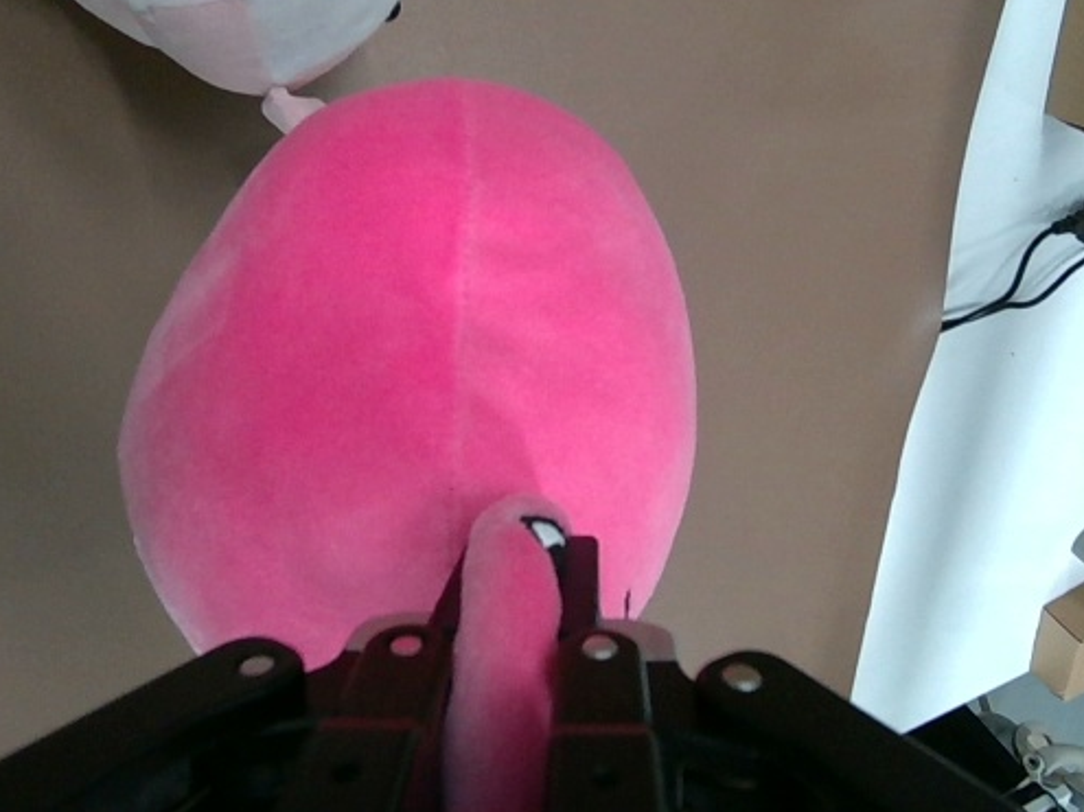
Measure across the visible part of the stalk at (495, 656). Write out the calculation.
Real span ≈ 1.4 cm
Endpoints: (453, 653), (556, 661)
Span in pixels = √((556 - 453)² + (661 - 653)²) = 103 px
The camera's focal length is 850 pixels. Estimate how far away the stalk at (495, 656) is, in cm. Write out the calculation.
Depth = focal length × real span / span in pixels = 850 × 1.4 / 103 = 11.6 cm
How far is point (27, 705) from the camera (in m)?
0.552
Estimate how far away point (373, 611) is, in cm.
15.6
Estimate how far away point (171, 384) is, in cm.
17.8
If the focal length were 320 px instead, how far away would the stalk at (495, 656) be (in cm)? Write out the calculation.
Depth = focal length × real span / span in pixels = 320 × 1.4 / 103 = 4.3 cm
